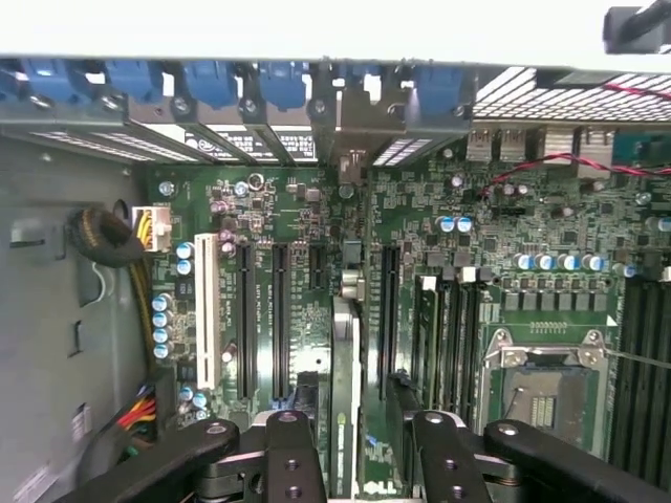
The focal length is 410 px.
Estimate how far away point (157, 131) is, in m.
0.137
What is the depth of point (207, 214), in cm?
23.1
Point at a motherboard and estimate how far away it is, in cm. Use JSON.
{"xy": [483, 288], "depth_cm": 22.9}
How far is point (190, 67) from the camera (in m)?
0.103
